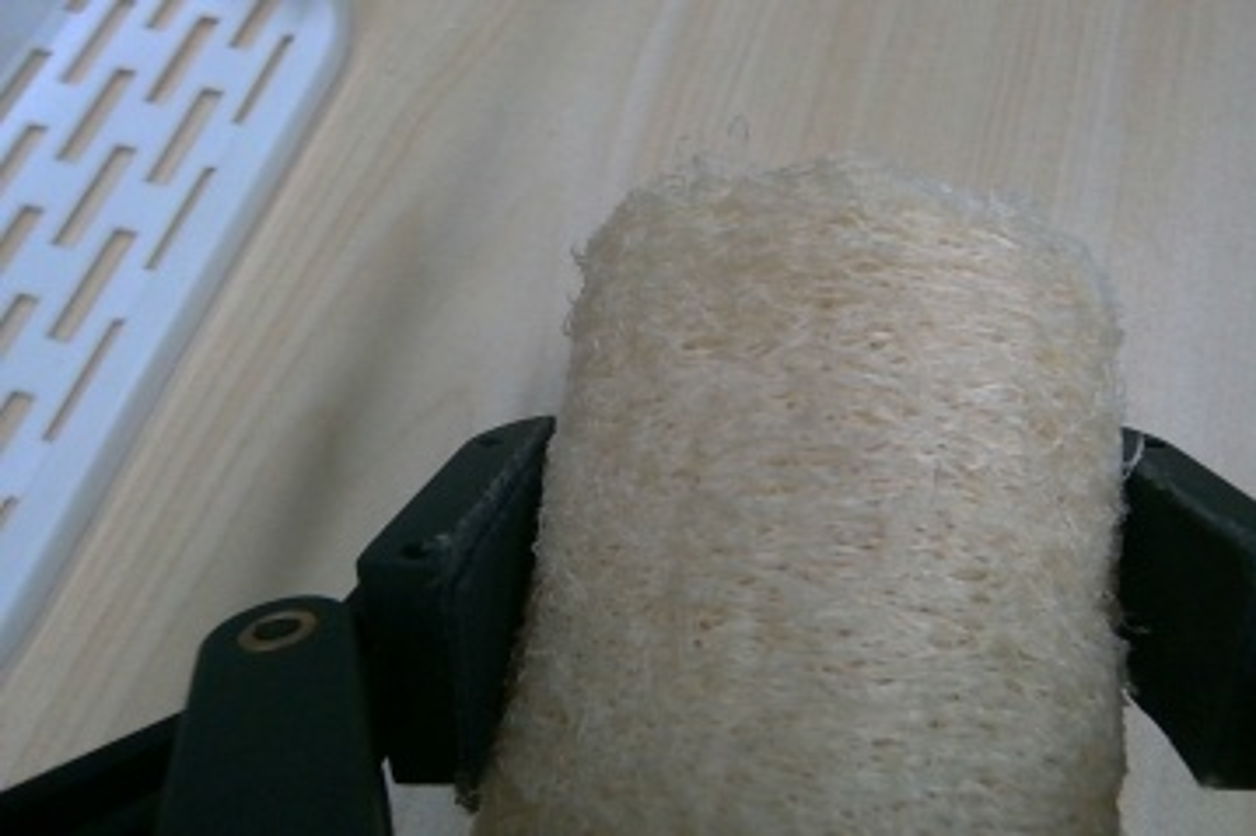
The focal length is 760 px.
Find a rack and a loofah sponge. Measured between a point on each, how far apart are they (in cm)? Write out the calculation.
Rack: pixel (124, 229), depth ≈ 13.4 cm
Loofah sponge: pixel (830, 526), depth ≈ 6.2 cm
Difference in the image plane ≈ 12.5 cm
Depth difference = 13.4 - 6.2 = 7.2 cm
Total distance = √(difference in the image plane² + depth difference²) = √(12.5² + 7.2²) = 14.4 cm
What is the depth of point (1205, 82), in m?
0.149
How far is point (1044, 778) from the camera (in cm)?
6.0
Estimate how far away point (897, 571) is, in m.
0.062
